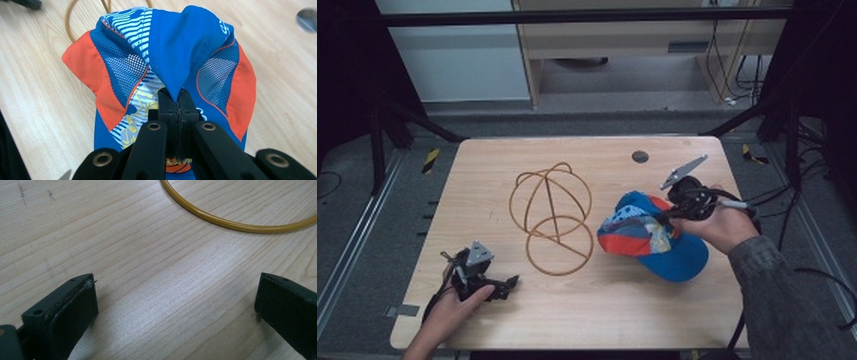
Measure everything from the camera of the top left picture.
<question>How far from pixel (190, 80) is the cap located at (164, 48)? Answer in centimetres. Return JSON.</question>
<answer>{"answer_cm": 4}</answer>
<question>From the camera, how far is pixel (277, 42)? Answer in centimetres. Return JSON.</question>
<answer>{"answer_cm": 27}</answer>
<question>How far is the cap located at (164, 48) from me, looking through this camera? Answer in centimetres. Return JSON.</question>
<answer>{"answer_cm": 10}</answer>
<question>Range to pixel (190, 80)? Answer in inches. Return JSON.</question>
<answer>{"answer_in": 5}</answer>
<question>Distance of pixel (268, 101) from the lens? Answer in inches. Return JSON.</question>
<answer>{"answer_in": 10}</answer>
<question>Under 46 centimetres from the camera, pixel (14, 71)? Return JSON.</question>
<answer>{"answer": true}</answer>
